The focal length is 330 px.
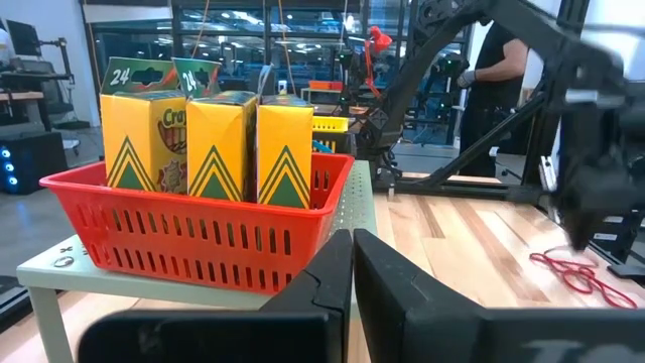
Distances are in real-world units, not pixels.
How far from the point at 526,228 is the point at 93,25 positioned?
19.477ft

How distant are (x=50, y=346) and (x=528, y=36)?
620 millimetres

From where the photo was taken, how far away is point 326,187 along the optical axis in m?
0.253

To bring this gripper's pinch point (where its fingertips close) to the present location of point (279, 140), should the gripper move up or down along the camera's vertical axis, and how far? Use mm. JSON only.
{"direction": "up", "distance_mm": 40}

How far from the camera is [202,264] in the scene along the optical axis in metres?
0.174

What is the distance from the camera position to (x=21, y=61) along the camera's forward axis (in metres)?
3.840

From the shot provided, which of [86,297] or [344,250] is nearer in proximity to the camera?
[344,250]

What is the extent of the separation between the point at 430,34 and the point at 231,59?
4.470 metres

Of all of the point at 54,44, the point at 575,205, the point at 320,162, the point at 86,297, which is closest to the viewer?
the point at 320,162

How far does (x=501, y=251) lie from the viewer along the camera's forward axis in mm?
519

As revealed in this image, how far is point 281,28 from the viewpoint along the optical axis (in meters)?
4.392

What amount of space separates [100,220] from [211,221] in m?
0.066

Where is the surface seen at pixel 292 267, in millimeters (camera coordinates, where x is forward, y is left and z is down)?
(164, 16, 41)

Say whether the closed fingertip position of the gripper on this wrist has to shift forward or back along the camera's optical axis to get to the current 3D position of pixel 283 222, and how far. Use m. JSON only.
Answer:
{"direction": "forward", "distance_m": 0.041}

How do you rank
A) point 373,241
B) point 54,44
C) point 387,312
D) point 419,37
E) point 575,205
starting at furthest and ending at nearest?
point 54,44, point 419,37, point 575,205, point 373,241, point 387,312

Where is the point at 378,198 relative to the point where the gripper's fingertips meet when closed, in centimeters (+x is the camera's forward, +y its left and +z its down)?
(62.4, -11.0, 1.0)

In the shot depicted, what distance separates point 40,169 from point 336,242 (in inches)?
167.58

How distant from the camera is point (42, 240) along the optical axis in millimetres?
2427

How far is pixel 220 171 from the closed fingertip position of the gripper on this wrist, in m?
0.084

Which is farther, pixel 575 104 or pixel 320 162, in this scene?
pixel 575 104

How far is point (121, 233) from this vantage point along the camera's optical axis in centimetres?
17.4

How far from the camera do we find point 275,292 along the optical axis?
0.174 meters

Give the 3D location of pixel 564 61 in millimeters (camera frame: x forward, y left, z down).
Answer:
(416, -310, -160)

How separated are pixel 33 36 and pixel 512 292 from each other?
5.728 meters

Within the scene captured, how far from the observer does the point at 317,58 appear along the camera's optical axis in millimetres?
4369

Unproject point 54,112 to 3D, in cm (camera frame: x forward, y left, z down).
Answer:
(422.1, 353.2, -94.9)
